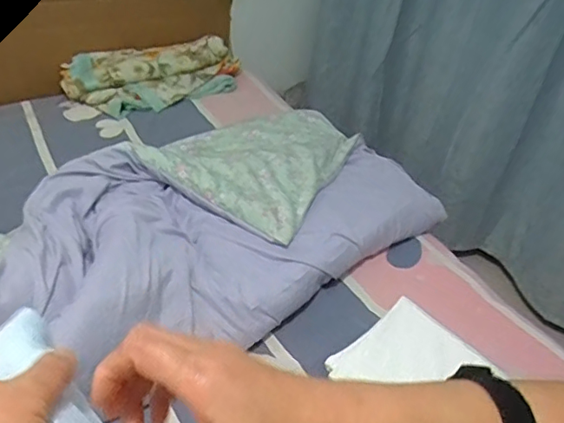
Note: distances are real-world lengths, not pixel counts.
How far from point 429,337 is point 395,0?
1.16 meters

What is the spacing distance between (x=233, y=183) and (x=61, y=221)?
0.37m

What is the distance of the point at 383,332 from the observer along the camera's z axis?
918 mm

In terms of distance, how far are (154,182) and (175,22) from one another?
2.719ft

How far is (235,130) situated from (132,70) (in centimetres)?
41.6

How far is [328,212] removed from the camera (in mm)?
1162

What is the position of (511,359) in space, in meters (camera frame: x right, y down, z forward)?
(0.484, 0.312, 1.138)

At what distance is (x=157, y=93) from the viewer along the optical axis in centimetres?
162.6

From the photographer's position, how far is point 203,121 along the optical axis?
5.213ft

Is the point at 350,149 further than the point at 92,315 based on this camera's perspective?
Yes

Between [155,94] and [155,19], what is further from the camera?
[155,19]

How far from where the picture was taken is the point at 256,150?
1.35 metres

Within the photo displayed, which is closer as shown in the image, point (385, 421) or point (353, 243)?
point (385, 421)

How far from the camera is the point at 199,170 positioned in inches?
48.40

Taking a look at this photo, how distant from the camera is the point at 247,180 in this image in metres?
1.23

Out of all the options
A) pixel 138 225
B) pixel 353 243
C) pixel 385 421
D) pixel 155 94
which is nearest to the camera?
pixel 385 421

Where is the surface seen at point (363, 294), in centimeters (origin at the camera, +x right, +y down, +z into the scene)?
(17.7, 18.1, 117.6)

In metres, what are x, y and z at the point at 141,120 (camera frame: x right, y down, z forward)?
(-0.413, -0.268, 1.579)

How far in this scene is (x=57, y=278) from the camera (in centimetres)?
91.3

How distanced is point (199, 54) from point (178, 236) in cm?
78.7

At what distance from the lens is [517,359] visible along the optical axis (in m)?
1.13

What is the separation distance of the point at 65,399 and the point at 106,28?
1671 mm

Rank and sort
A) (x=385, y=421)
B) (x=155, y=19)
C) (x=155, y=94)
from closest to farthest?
(x=385, y=421)
(x=155, y=94)
(x=155, y=19)
